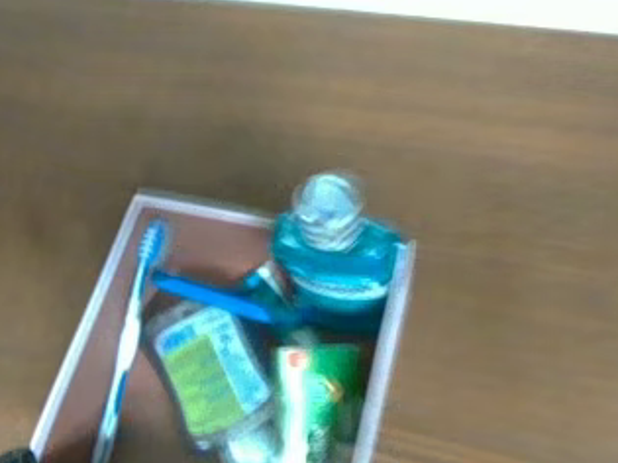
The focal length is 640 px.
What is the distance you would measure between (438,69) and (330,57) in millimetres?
102

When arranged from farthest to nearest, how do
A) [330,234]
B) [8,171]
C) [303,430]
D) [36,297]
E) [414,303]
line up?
[8,171], [36,297], [414,303], [303,430], [330,234]

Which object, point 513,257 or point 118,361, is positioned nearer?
point 118,361

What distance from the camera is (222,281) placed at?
49.4 centimetres

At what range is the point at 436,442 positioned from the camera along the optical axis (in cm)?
43.9

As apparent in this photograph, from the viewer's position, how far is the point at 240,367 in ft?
1.428

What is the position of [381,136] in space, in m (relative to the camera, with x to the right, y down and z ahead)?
(0.064, -0.084, 0.563)

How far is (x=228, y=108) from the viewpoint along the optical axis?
1.961 ft

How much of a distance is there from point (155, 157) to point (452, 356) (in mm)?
313

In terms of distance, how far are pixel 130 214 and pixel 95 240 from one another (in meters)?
0.121

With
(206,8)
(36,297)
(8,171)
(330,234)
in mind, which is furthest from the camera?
(206,8)

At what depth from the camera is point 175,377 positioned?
440mm

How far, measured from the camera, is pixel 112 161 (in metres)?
0.587

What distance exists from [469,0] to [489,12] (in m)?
0.024

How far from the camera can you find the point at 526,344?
1.517ft

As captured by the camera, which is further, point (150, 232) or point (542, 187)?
point (542, 187)

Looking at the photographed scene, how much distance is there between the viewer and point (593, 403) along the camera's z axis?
43.7cm

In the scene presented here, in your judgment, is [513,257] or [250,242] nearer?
[250,242]

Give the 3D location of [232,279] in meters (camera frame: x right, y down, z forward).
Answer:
(-0.058, 0.037, 0.492)

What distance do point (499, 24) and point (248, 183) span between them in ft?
0.931

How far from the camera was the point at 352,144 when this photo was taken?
562 millimetres

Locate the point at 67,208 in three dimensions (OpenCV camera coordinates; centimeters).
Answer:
(-21.3, -2.0, 56.9)

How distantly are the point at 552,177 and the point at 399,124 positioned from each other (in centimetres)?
13.9
